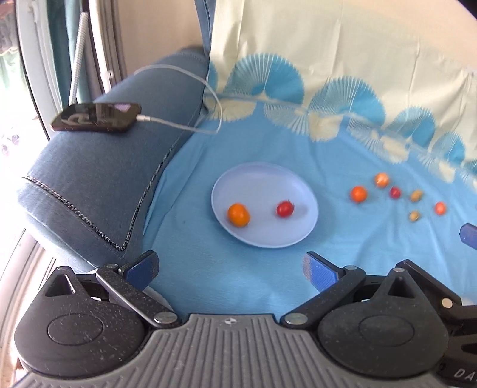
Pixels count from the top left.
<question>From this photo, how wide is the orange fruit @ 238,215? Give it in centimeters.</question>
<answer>Probably around 4.2 cm.</answer>
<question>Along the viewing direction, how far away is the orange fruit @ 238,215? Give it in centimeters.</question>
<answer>The depth is 36.8 cm.</answer>
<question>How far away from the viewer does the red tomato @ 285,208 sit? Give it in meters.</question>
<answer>0.386 m.</answer>
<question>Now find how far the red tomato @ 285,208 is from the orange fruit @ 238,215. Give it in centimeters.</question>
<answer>It's about 8.7 cm.</answer>
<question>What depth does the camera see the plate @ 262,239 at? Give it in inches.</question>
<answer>That's 14.4 in.</answer>
